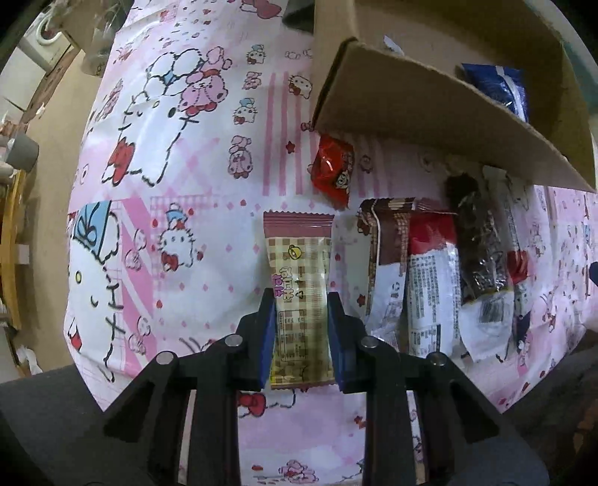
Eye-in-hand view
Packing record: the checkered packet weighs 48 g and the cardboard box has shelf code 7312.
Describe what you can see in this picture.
Your two dark gripper fingers are around a yellow checkered packet on a pink cartoon-print cloth, with other wrapped packets and an open cardboard box nearby.
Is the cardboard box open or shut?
The cardboard box is open.
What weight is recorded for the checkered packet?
The checkered packet's recorded weight is 48 g.
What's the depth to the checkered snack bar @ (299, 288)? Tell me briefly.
Maybe 11.3 centimeters.
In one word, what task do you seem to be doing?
Grasping
